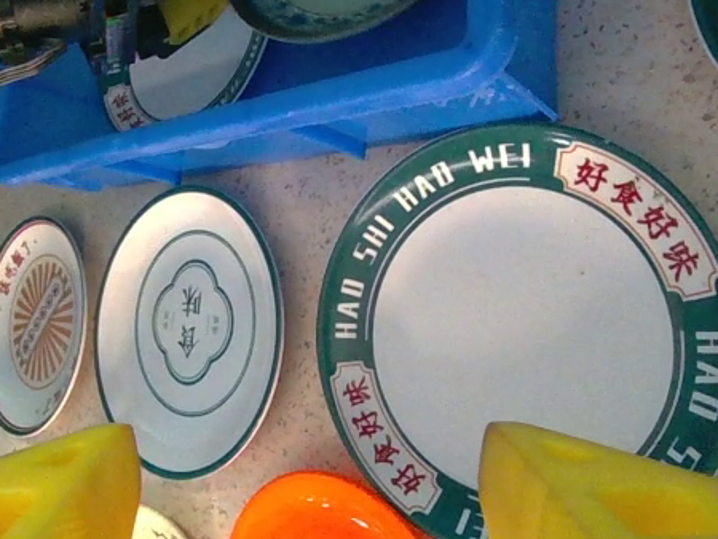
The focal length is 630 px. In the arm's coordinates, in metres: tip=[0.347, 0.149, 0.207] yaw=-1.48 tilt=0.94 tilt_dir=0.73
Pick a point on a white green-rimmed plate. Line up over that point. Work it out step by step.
White green-rimmed plate: at (522, 276)
Spot straight below the gripper: (626, 407)
Gap right in the picture ≈ -0.035 m
Gap up in the picture ≈ 0.053 m
Picture right, in the arm's axes = (cos(yaw), sin(yaw)) = (cos(-1.48), sin(-1.48)) = (0.091, -0.996)
Picture up, in the arm's axes = (-sin(yaw), cos(yaw)) = (0.996, 0.091)
Move = gap right × picture right + gap up × picture up = -0.035 × (0.091, -0.996) + 0.053 × (0.996, 0.091) = (0.050, 0.040) m
New position = tip + move = (0.347, 0.149) + (0.050, 0.040) = (0.397, 0.189) m
Length of the move = √(0.050² + 0.040²) = 0.064 m
Lined up to begin with (within 0.02 m)? 0.064 ≥ 0.02, so no
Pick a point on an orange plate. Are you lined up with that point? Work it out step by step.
Orange plate: at (313, 536)
Spot straight below the gripper: (626, 407)
Gap right in the picture ≈ -0.154 m
Gap up in the picture ≈ -0.065 m
Picture right, in the arm's axes = (cos(yaw), sin(yaw)) = (cos(-1.48), sin(-1.48)) = (0.091, -0.996)
Picture up, in the arm's axes = (-sin(yaw), cos(yaw)) = (0.996, 0.091)
Move = gap right × picture right + gap up × picture up = -0.154 × (0.091, -0.996) + (-0.065) × (0.996, 0.091) = (-0.079, 0.147) m
New position = tip + move = (0.347, 0.149) + (-0.079, 0.147) = (0.268, 0.296) m
Length of the move = √((-0.079)² + 0.147²) = 0.167 m
Lined up (within 0.02 m)? 0.167 ≥ 0.02, so no
